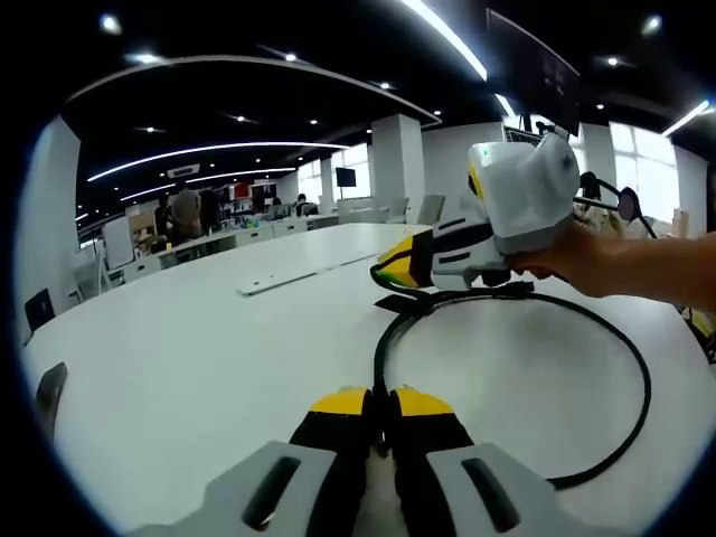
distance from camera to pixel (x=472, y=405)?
About 11.7 cm.

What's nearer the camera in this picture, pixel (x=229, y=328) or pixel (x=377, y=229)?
Pixel (x=229, y=328).

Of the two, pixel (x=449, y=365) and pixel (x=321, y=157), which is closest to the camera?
Pixel (x=449, y=365).

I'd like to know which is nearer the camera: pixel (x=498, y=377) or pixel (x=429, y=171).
Pixel (x=498, y=377).

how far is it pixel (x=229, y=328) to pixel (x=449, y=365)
About 22.3 cm.

